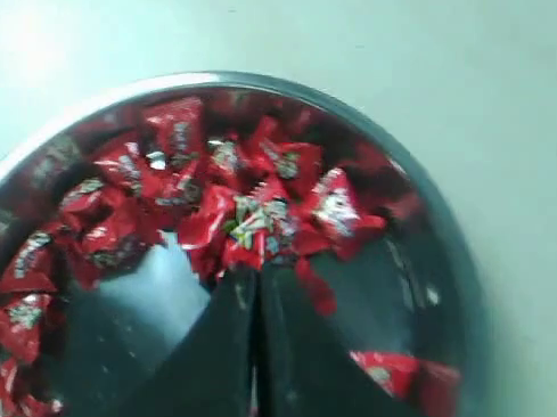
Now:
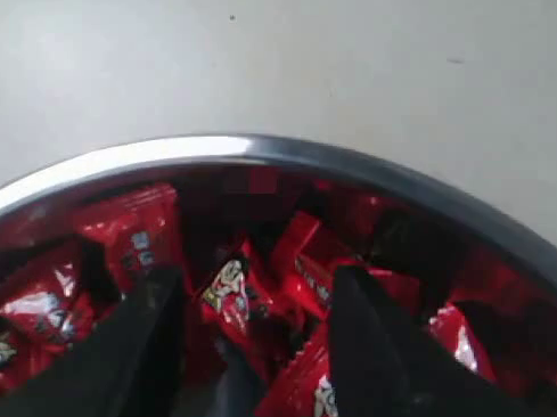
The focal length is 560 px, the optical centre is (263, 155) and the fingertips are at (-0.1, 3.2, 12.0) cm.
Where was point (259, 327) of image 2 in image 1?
[240, 172]
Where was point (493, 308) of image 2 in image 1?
[361, 169]
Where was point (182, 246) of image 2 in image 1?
[202, 131]
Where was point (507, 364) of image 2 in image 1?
[365, 198]
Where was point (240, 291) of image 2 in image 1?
[231, 154]
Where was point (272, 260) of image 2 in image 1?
[249, 141]
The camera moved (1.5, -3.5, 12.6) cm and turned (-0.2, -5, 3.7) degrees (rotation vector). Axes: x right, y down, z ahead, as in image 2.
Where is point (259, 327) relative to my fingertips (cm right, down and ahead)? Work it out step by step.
In image 1: (240, 172)
Lens distortion: small
Without the rotation = (240, 172) rotated by (0.2, 5, -3.7) degrees = (290, 170)
Shift in y = 170 − 327 = -157 px
Pixels from centre = 170 − 155 = 15 px
Depth = (focal length × move down − pixels from centre × move ahead) / shift = (560 × (-3.5) − 15 × 12.6) / (-157) = (-1960 − 189) / (-157) = -2149 / (-157) = 13.7 cm
Right of the camera = (x − centre x) × depth / focal length = (259 − 263) × 13.7 / 560 = -0.1 cm
Down from the camera = (y − centre y) × depth / focal length = (327 − 155) × 13.7 / 560 = 4.2 cm
Offset = (right, down, depth) − fingertips = (-0.1, 4.2, 13.7) − (-0.1, 3.2, 12.0) = (0.0, 1.0, 1.7) cm
Is that point where the fingertips would close? maybe
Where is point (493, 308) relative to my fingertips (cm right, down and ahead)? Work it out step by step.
In image 1: (361, 169)
Lens distortion: small
Without the rotation = (361, 169) rotated by (0.2, 5, -3.7) degrees = (413, 159)
Shift in y = 159 − 308 = -149 px
Pixels from centre = 159 − 155 = 4 px
Depth = (focal length × move down − pixels from centre × move ahead) / shift = (560 × (-3.5) − 4 × 12.6) / (-149) = (-1960 − 50.4) / (-149) = -2010.4 / (-149) = 13.5 cm
Right of the camera = (x − centre x) × depth / focal length = (493 − 263) × 13.5 / 560 = 5.5 cm
Down from the camera = (y − centre y) × depth / focal length = (308 − 155) × 13.5 / 560 = 3.7 cm
Offset = (right, down, depth) − fingertips = (5.5, 3.7, 13.5) − (-0.1, 3.2, 12.0) = (5.6, 0.5, 1.5) cm
Is that point where the fingertips would close? no
